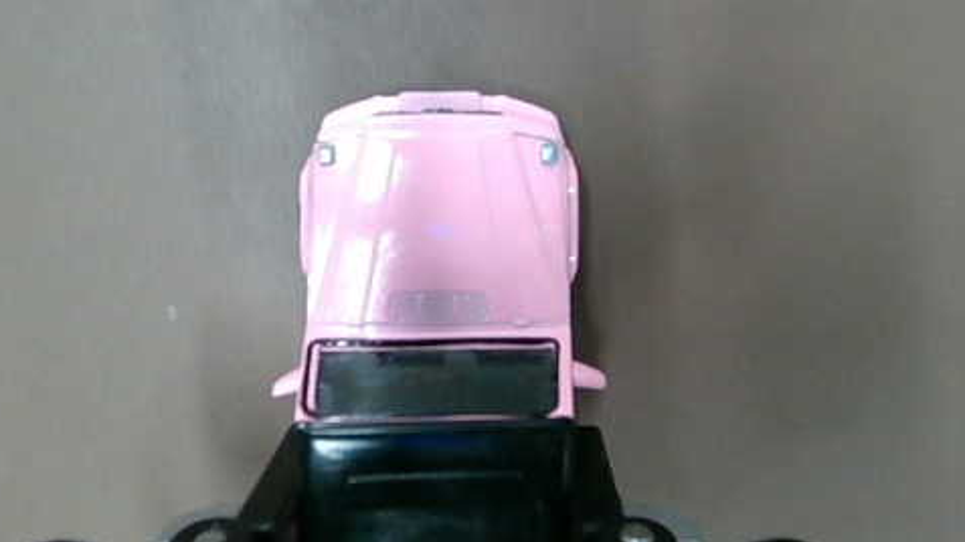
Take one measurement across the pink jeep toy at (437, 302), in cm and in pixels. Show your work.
Actual size ≈ 5.5 cm
Edges: (434, 94), (439, 417)
Size in the image = √((439 − 434)² + (417 − 94)²) = 323 px
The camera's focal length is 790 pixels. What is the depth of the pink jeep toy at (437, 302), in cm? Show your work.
Depth = focal length × actual size ÷ size in the image = 790 × 5.5 ÷ 323 = 13.5 cm
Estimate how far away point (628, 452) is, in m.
0.167
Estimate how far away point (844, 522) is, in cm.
16.8
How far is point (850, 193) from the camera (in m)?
0.164
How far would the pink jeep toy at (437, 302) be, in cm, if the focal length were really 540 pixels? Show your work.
Depth = focal length × actual size ÷ size in the image = 540 × 5.5 ÷ 323 = 9.2 cm
